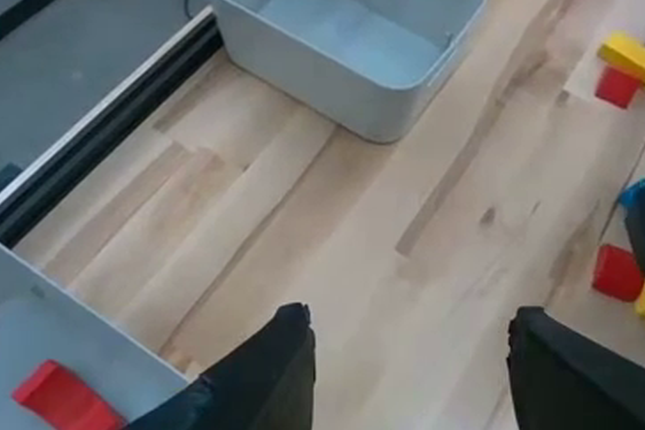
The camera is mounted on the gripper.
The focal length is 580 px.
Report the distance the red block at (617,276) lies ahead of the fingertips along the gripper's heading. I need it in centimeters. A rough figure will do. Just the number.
29
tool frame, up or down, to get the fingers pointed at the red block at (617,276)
down
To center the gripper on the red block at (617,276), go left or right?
right
